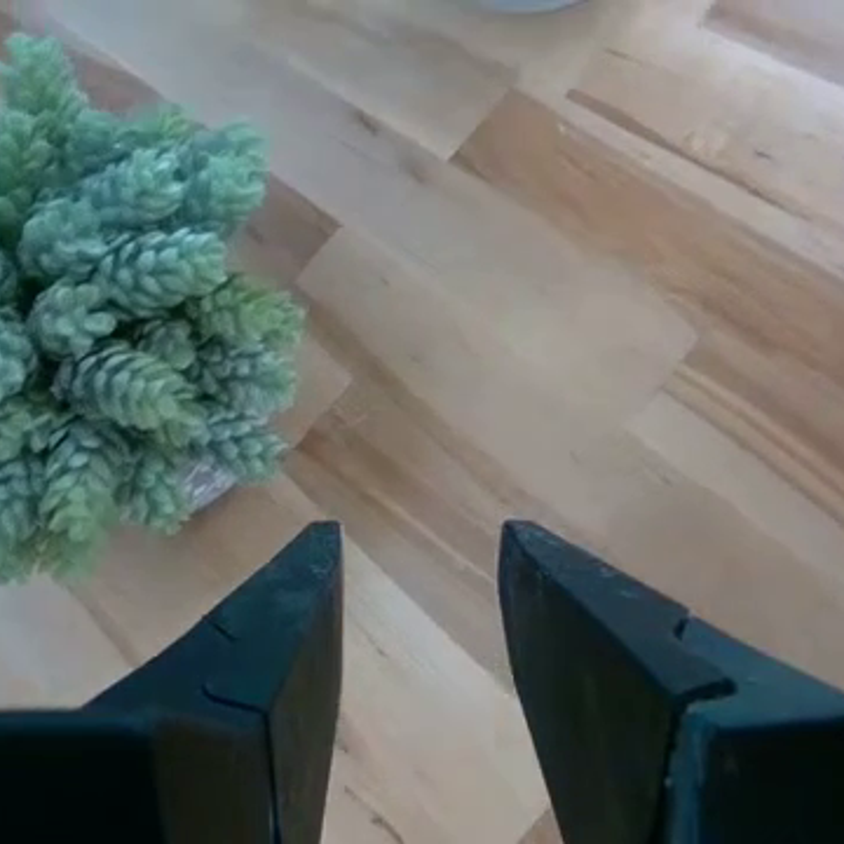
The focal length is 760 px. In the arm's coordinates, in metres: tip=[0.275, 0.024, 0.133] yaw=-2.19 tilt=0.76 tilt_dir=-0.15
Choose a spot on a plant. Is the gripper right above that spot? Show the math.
Plant: at (59, 355)
Where the gripper would land: (578, 609)
Offset right in the picture ~ -0.108 m
Offset up in the picture ~ 0.060 m
Picture right, in the arm's axes = (cos(yaw), sin(yaw)) = (cos(-2.19), sin(-2.19)) = (-0.580, -0.814)
Picture up, in the arm's axes = (-sin(yaw), cos(yaw)) = (0.814, -0.580)
Move = offset right * picture right + offset up * picture up = -0.108 * (-0.580, -0.814) + 0.060 * (0.814, -0.580) = (0.111, 0.053) m
Goal = tip + move = (0.275, 0.024) + (0.111, 0.053) = (0.386, 0.077) m
Length of the move = sqrt(0.111**2 + 0.053**2) = 0.123 m
Lined up (within 0.02 m)? 0.123 >= 0.02, so no
